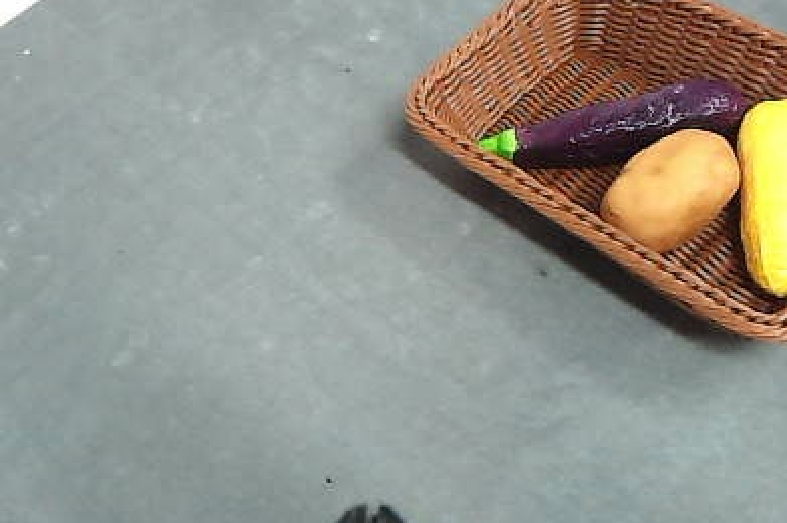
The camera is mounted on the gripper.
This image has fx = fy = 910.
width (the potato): 78 millimetres.
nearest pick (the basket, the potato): The potato.
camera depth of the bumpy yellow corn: 531 millimetres.
